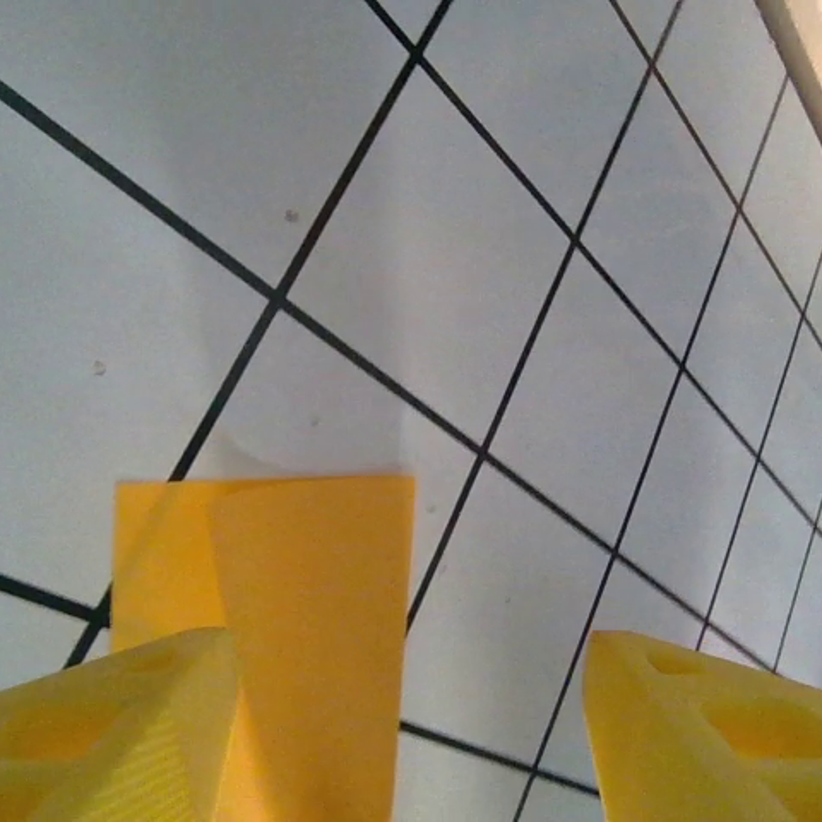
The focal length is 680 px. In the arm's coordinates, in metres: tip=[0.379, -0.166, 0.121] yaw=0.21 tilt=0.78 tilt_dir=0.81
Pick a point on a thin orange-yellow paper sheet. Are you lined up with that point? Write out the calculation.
Thin orange-yellow paper sheet: pixel (295, 564)
Spot straight below the gripper: (140, 525)
Gap right in the picture ≈ 0.046 m
Gap up in the picture ≈ -0.018 m
Picture right, in the arm's axes = (cos(yaw), sin(yaw)) = (cos(0.21), sin(0.21)) = (0.978, 0.208)
Picture up, in the arm's axes = (-sin(yaw), cos(yaw)) = (-0.208, 0.978)
Move = gap right × picture right + gap up × picture up = 0.046 × (0.978, 0.208) + (-0.018) × (-0.208, 0.978) = (0.049, -0.008) m
New position = tip + move = (0.379, -0.166) + (0.049, -0.008) = (0.428, -0.174) m
Length of the move = √(0.049² + (-0.008)²) = 0.050 m
Lined up (within 0.02 m)? 0.050 ≥ 0.02, so no
